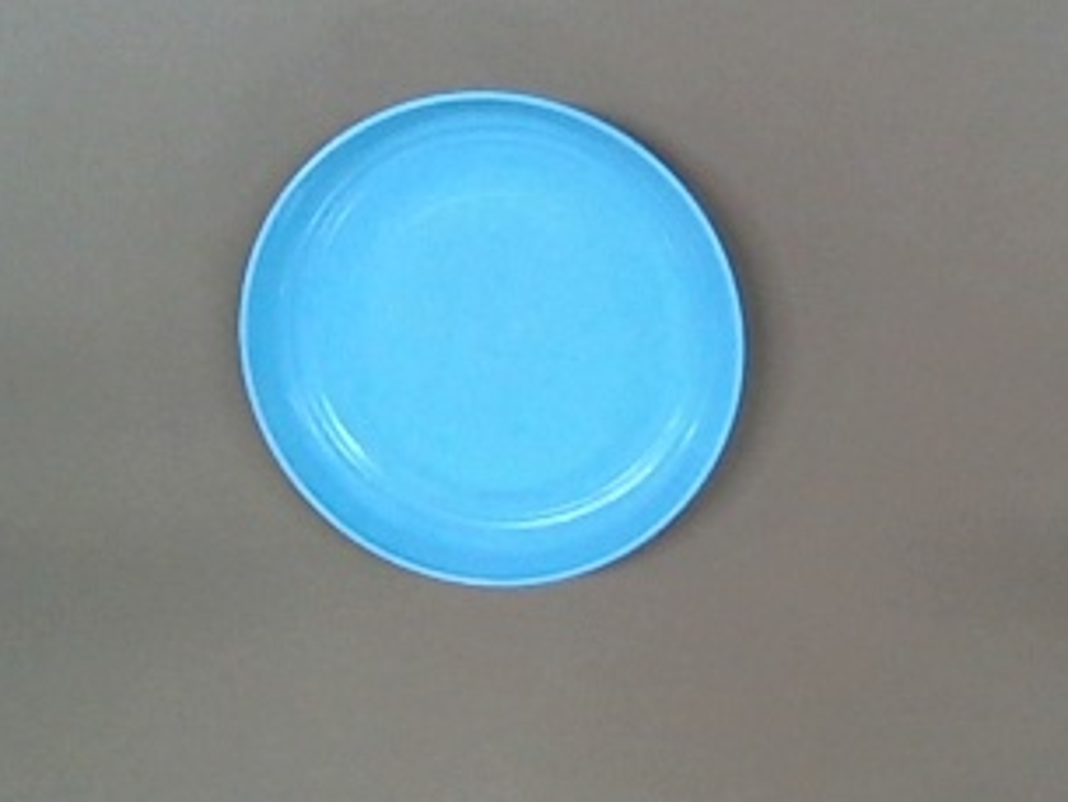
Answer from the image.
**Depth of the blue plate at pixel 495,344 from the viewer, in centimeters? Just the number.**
55.1

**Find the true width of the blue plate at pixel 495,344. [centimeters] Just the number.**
20.1

